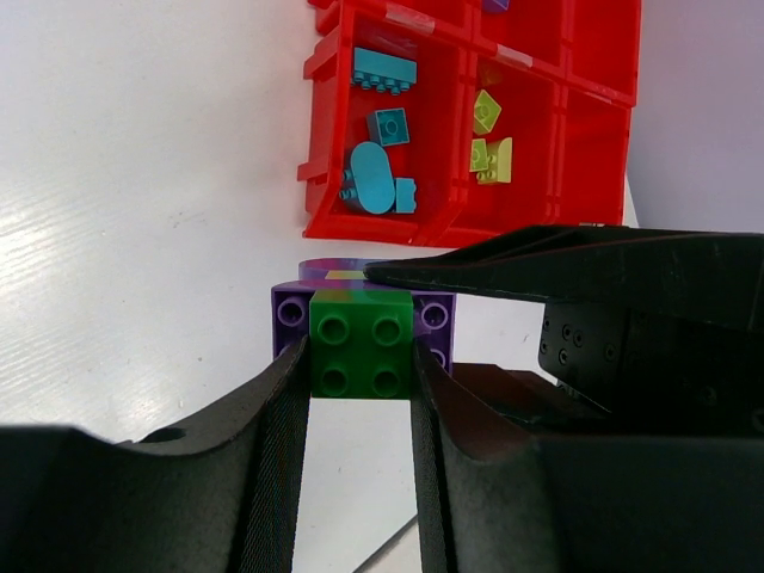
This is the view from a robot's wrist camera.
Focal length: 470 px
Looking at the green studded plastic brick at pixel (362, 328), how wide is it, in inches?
Approximately 1.2in.
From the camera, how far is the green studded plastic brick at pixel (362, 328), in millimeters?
Approximately 138mm.
